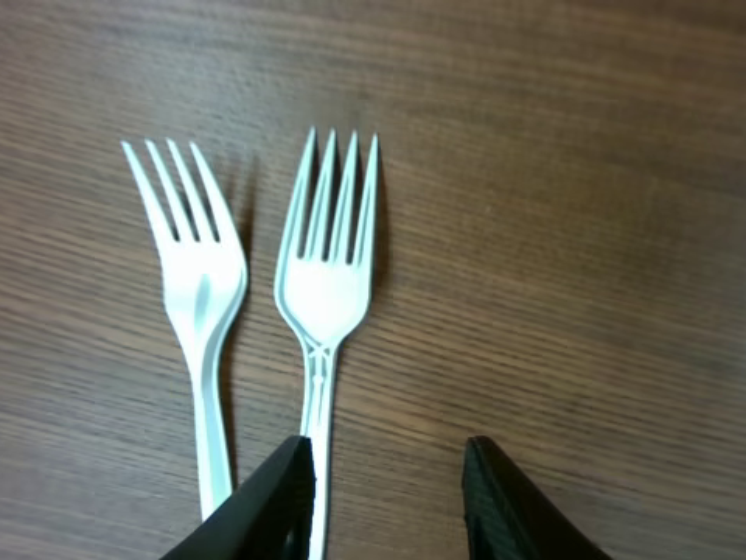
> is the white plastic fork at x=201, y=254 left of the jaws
Yes
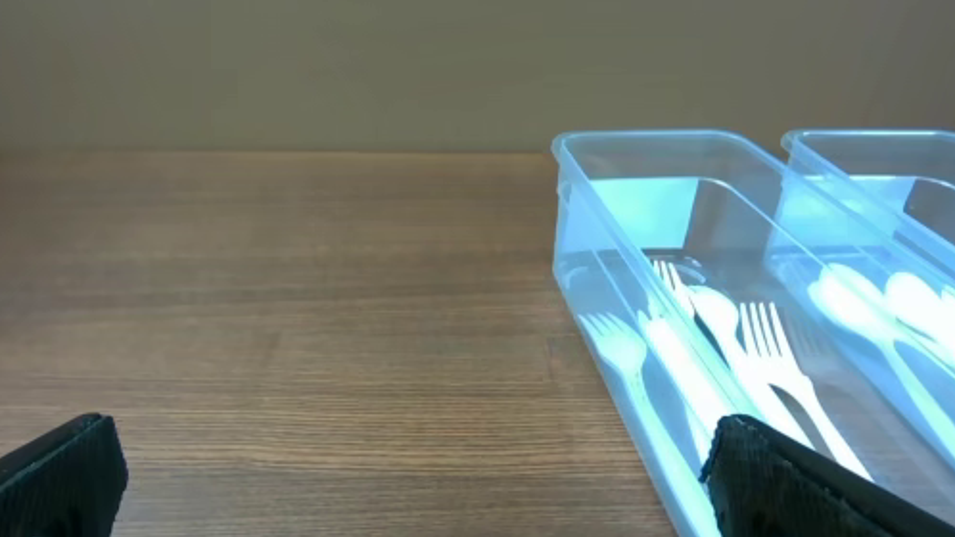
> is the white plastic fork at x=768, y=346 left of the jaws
No
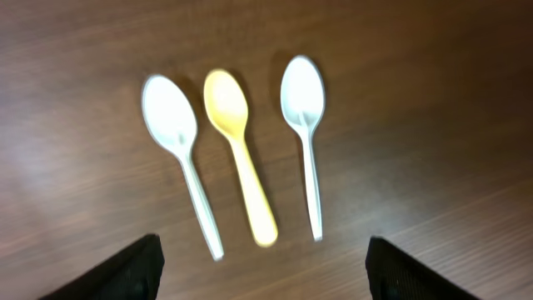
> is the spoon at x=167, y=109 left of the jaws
Yes
